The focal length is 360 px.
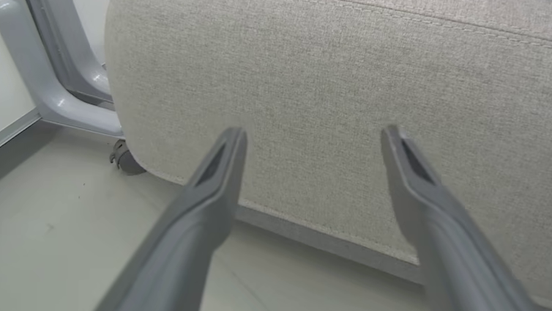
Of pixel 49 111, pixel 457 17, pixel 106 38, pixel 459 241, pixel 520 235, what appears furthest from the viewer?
pixel 49 111

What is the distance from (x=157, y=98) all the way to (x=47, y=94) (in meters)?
0.346

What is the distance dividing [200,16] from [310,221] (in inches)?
8.32

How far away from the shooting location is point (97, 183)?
0.582 metres

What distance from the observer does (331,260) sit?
1.546ft

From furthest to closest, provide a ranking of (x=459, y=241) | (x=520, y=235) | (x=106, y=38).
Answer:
(x=106, y=38) → (x=520, y=235) → (x=459, y=241)

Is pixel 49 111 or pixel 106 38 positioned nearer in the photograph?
pixel 106 38

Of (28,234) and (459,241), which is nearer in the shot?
(459,241)

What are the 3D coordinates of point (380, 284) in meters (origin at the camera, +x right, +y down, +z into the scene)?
(0.128, 0.156, 0.444)

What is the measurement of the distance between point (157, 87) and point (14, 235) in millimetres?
344

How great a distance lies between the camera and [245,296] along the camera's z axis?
44.9 cm

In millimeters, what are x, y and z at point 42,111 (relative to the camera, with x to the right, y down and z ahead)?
(-361, -69, 594)

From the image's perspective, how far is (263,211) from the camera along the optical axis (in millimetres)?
385

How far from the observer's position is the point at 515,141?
0.216 metres

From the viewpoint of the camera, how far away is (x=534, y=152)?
21.4 cm

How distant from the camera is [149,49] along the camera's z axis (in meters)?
0.317

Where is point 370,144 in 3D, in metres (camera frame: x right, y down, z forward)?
(0.072, -0.008, 0.265)

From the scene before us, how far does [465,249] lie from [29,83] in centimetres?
65.1

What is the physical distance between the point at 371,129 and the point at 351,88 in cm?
3.5

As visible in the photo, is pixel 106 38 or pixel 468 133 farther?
pixel 106 38

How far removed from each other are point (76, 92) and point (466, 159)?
625 millimetres

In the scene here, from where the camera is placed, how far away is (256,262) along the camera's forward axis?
1.569ft

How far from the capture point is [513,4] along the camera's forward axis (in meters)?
0.206
